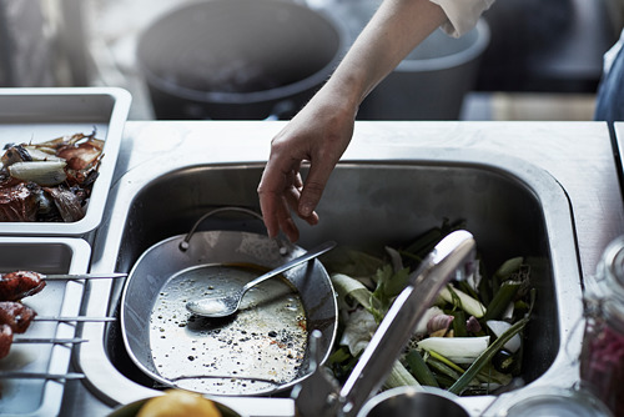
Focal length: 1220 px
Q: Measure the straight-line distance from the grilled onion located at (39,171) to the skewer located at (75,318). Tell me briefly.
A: roughly 29 centimeters
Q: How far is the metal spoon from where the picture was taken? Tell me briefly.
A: Estimated at 157 centimeters.
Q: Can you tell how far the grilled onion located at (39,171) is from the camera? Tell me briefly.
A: The camera is 161 centimeters from the grilled onion located at (39,171).
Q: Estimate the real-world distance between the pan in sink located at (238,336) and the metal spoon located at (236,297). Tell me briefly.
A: Best guess: 7 centimeters.
